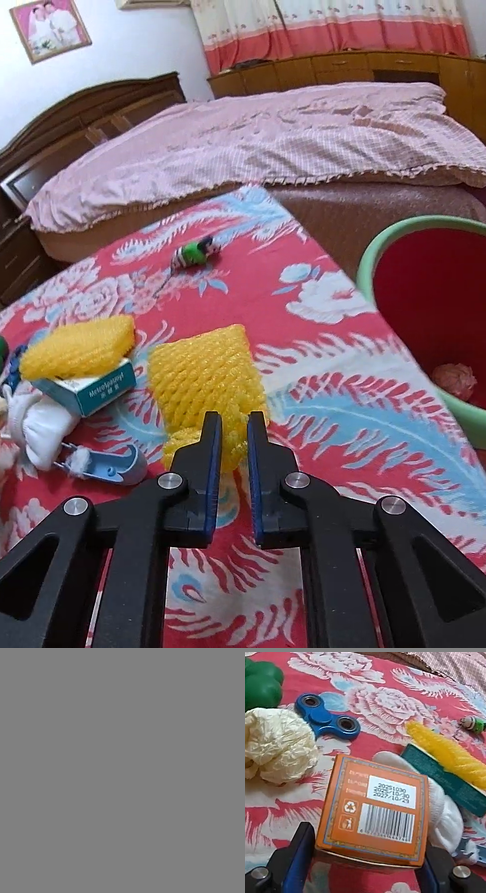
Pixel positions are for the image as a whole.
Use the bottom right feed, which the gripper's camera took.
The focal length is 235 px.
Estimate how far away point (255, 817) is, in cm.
14.6
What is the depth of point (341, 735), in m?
0.21
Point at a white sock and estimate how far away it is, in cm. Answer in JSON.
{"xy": [446, 816], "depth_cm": 15.5}
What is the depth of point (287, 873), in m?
0.07
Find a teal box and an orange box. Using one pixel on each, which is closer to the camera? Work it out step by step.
Teal box: at (446, 778), depth: about 17.7 cm
Orange box: at (373, 805), depth: about 9.2 cm
Depths: 9.2 < 17.7
Answer: orange box
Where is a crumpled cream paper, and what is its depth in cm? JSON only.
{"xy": [271, 748], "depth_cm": 14.6}
